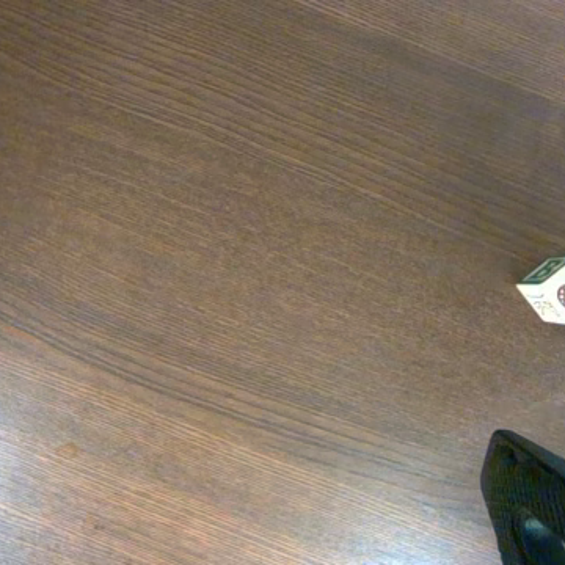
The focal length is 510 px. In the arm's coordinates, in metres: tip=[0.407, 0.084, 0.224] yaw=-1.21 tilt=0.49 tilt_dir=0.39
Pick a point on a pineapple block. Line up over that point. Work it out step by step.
Pineapple block: at (562, 289)
Going straight down, the gripper lands at: (240, 349)
Error right in the picture ≈ 0.189 m
Error up in the picture ≈ 0.040 m
Picture right, in the arm's axes = (cos(yaw), sin(yaw)) = (cos(-1.21), sin(-1.21)) = (0.353, -0.936)
Picture up, in the arm's axes = (-sin(yaw), cos(yaw)) = (0.936, 0.353)
Move = error right × picture right + error up × picture up = 0.189 × (0.353, -0.936) + 0.040 × (0.936, 0.353) = (0.104, -0.163) m
New position = tip + move = (0.407, 0.084) + (0.104, -0.163) = (0.511, -0.079) m
Distance to move = √(0.104² + (-0.163)²) = 0.193 m
Lined up before the move (within 0.02 m)? 0.193 ≥ 0.02, so no
